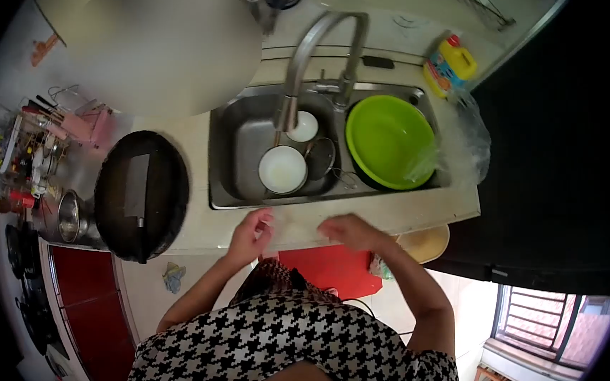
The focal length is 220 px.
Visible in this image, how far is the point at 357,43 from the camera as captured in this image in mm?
372

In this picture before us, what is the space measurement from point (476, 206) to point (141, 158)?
41.78 inches

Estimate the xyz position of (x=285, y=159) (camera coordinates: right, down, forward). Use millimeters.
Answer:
(-60, -93, 649)

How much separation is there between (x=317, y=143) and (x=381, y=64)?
37.3 centimetres

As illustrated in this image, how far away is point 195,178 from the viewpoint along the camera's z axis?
53.1 centimetres

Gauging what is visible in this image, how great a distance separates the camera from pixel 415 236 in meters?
0.743

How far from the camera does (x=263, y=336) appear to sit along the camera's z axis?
0.679ft

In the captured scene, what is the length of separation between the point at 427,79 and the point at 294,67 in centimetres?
59.5

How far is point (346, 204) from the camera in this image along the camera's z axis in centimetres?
53.7

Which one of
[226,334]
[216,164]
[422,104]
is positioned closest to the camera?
[226,334]

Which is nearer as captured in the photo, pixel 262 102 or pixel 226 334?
pixel 226 334

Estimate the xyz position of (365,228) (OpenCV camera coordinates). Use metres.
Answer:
(0.114, 0.070, 0.393)

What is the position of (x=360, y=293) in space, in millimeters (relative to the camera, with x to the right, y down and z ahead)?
(348, 640, 1226)

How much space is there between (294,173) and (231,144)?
0.731 ft

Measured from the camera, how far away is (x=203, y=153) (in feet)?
1.780

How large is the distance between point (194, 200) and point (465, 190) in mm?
806

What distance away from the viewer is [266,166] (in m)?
0.661

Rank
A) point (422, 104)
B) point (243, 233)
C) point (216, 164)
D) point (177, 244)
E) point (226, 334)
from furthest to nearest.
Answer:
point (422, 104) > point (216, 164) > point (177, 244) > point (243, 233) > point (226, 334)

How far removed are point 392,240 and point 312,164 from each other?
1.401ft

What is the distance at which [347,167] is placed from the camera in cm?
60.5

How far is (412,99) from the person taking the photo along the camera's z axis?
26.11 inches

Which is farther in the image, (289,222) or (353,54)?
(289,222)
